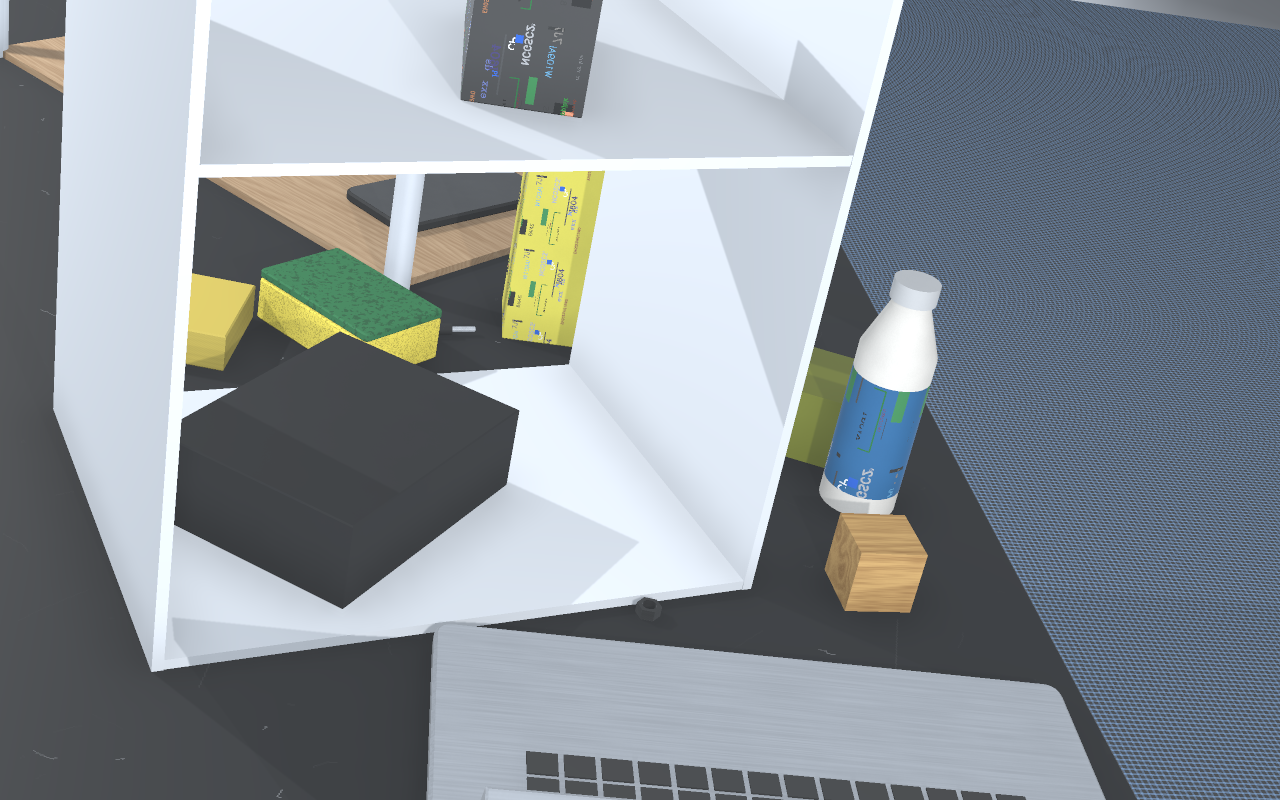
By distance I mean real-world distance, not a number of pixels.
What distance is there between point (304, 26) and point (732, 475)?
0.36 metres

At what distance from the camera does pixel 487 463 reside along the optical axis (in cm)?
110.7

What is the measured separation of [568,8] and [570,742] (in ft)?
1.21

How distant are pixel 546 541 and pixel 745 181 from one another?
0.797 feet

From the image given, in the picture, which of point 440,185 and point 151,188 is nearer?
point 151,188

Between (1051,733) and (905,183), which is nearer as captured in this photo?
(1051,733)

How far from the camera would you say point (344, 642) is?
99.1cm

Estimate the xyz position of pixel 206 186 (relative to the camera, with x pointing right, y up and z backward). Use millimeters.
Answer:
(-341, 168, -1455)

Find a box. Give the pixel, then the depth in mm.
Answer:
[339,465], 1030 mm

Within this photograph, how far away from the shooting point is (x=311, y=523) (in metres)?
0.99

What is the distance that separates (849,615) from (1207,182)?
3.82m

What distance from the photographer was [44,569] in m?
1.00

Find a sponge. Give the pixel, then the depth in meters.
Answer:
(347, 305), 1.244 meters

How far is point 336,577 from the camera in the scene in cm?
100.0

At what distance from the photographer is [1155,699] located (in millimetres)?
2651

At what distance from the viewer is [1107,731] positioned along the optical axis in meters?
2.56

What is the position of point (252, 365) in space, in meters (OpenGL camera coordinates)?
(-0.257, 0.023, -1.229)

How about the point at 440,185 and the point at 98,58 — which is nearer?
the point at 98,58

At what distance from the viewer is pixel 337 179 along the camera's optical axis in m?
1.50
